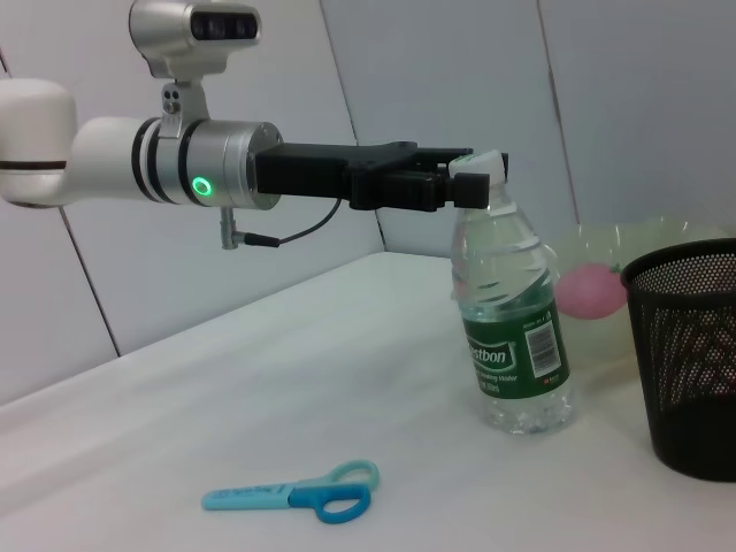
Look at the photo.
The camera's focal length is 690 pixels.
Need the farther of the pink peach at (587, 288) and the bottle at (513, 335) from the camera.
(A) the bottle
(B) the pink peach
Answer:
B
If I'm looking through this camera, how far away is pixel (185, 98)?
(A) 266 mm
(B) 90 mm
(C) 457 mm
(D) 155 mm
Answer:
C
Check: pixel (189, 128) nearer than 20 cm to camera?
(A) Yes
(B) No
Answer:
B
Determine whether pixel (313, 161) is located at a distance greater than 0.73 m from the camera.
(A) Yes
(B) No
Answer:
B
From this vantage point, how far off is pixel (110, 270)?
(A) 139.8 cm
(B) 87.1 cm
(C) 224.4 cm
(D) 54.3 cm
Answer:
B
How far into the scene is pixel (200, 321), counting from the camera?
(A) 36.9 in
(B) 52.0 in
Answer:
A
